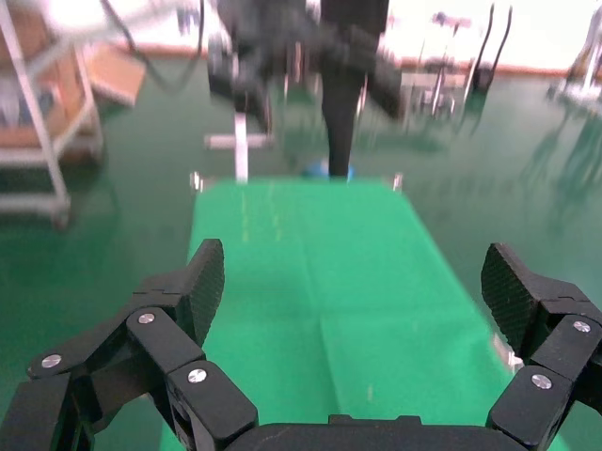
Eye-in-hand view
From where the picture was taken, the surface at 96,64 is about 98 inches away.
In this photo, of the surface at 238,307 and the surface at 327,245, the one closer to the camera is the surface at 238,307.
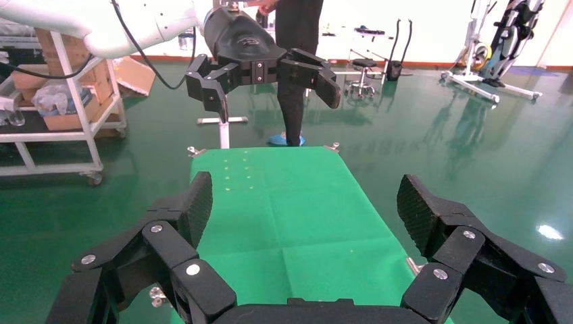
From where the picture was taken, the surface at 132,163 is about 80 inches away.
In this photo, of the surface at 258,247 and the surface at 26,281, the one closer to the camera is the surface at 258,247.
